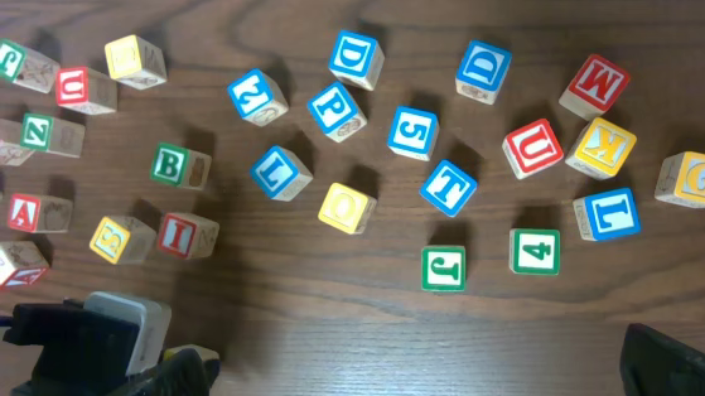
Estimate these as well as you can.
In the plane normal to the approach direction, the tool must move to align with the yellow cube @ (603, 146) by 134 mm to the right and 4 mm up.
The lateral correction needed for the wooden cube @ (121, 242) is to the left.
